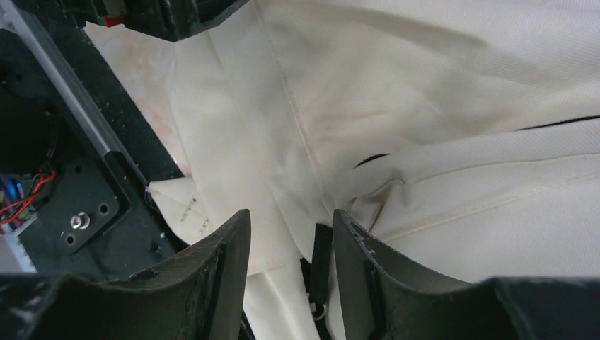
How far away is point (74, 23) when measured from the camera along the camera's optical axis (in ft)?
0.36

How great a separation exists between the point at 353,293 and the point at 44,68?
317 millimetres

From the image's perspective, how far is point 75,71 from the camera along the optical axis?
0.858ft

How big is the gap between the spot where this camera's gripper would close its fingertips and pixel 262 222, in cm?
6.3

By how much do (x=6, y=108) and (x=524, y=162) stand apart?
0.34 m

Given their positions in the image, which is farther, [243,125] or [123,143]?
[123,143]

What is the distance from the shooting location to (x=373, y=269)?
0.255 ft

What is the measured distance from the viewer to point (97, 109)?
25.6 centimetres

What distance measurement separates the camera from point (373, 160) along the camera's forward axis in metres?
0.18

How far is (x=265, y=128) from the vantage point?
19.7 centimetres

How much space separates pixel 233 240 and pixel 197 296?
0.119ft

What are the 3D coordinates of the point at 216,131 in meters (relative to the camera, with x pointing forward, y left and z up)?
(0.216, 0.059, 0.029)

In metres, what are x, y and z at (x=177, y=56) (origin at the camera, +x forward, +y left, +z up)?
(0.221, 0.089, 0.084)

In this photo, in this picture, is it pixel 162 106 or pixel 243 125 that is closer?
pixel 243 125

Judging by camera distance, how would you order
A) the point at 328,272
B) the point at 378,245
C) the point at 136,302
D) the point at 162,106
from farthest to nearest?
the point at 162,106, the point at 328,272, the point at 378,245, the point at 136,302

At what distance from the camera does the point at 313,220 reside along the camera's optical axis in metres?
0.19

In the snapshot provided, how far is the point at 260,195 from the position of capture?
21.0 cm

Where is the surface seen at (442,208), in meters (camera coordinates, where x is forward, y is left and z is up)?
(0.167, -0.078, -0.020)

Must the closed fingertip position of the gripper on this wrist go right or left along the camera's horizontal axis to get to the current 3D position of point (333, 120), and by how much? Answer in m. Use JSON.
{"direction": "right", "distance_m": 0.025}

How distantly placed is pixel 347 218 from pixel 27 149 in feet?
0.82

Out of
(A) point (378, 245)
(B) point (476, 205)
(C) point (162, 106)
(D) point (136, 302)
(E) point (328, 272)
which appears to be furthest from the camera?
(C) point (162, 106)

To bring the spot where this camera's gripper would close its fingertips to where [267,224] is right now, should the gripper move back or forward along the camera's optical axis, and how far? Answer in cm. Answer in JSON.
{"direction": "forward", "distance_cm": 5.7}

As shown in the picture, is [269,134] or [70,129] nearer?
[269,134]

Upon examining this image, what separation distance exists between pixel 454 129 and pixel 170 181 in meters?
0.20

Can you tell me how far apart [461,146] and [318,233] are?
0.311 feet

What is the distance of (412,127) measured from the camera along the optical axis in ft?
0.59

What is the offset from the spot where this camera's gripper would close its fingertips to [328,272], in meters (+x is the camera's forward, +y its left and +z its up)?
(0.040, -0.022, -0.042)
